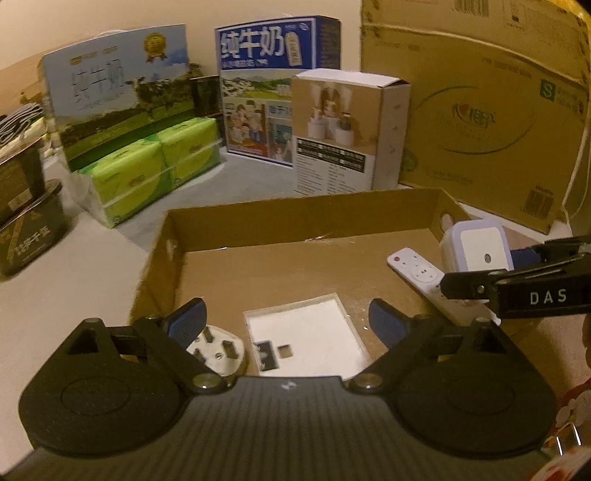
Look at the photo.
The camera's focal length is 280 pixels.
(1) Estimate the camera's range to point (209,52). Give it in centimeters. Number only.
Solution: 116.0
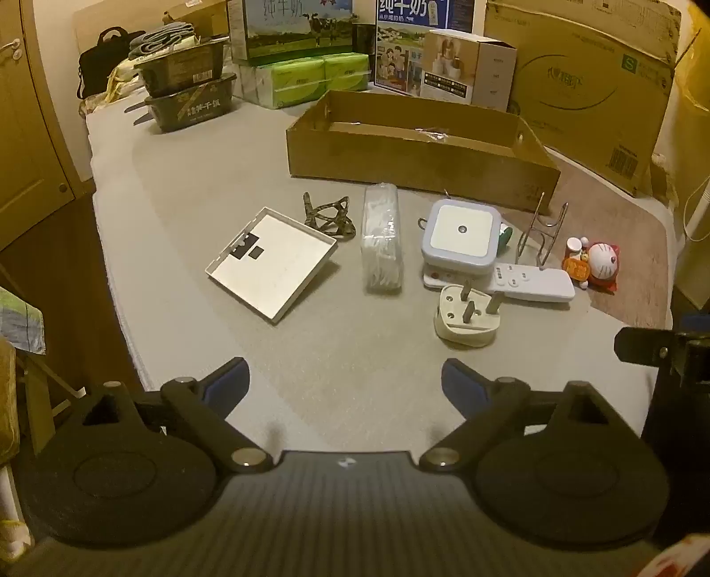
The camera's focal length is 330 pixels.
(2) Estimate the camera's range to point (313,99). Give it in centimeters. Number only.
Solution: 64.6
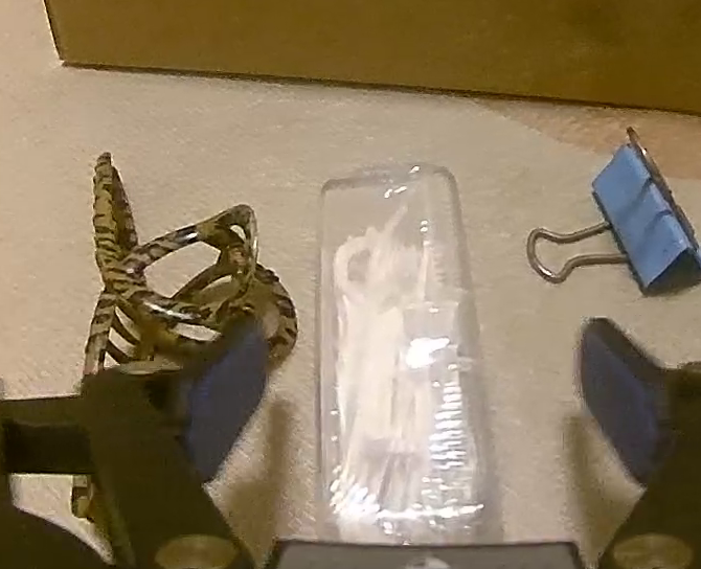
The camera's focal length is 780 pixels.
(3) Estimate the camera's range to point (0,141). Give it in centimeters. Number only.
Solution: 24.3
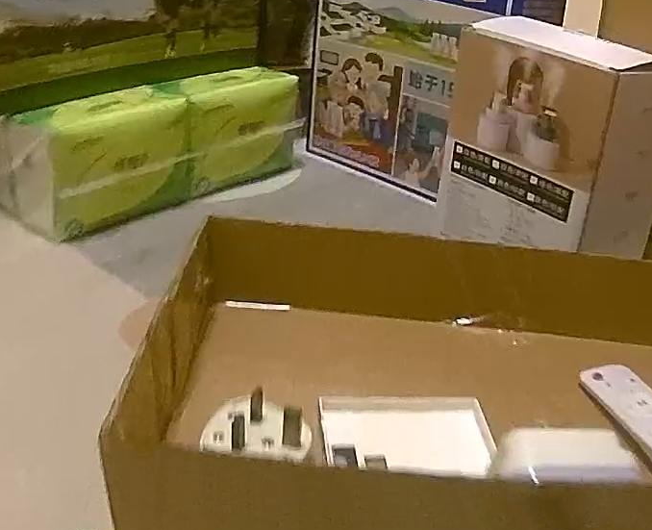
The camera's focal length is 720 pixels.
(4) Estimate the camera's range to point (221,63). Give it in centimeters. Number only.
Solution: 66.4
